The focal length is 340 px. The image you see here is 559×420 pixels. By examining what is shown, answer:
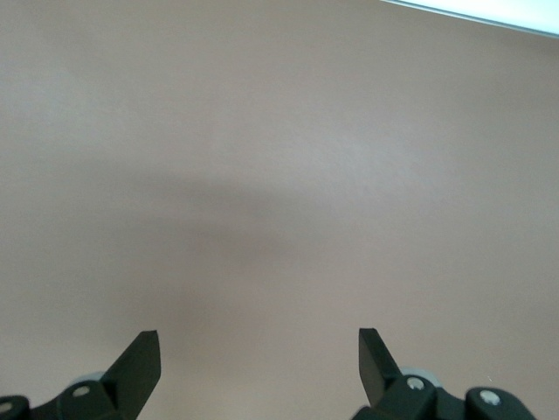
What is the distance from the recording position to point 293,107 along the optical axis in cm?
55.8

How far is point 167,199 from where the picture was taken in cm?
58.8

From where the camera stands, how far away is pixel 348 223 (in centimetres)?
57.8

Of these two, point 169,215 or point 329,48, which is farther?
point 169,215

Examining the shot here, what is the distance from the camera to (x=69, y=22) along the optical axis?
55.8cm

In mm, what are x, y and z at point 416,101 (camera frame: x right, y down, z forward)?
(219, -178, 548)

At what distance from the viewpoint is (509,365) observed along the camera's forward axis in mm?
596

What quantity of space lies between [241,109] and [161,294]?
0.356m

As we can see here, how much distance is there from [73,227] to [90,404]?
59.7cm

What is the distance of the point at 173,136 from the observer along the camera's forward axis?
57.4 cm

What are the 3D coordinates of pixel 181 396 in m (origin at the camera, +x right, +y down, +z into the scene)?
(-0.190, 0.350, 0.633)

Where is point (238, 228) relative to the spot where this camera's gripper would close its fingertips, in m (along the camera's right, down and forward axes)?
(-0.064, -0.030, 0.425)

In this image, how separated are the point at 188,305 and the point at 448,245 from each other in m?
0.469

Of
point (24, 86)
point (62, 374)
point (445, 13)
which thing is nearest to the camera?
point (445, 13)

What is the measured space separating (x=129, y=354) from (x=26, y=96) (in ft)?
2.107

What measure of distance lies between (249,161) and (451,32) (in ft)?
1.254

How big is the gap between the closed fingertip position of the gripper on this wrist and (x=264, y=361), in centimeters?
50.2

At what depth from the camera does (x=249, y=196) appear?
58.1 centimetres

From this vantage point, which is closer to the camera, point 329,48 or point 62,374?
point 329,48

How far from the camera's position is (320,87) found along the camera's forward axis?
552 millimetres

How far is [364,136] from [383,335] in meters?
0.349

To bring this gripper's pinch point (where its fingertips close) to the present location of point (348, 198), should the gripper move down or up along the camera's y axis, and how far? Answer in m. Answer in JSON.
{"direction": "up", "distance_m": 0.082}

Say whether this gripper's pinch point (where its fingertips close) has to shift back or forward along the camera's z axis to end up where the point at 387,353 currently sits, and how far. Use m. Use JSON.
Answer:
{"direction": "back", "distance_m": 0.039}

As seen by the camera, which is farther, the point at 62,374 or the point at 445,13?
the point at 62,374

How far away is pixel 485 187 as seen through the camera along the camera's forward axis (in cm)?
56.0

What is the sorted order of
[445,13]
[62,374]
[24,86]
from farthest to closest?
[62,374]
[24,86]
[445,13]

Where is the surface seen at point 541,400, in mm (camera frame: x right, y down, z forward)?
(464, 337, 601)
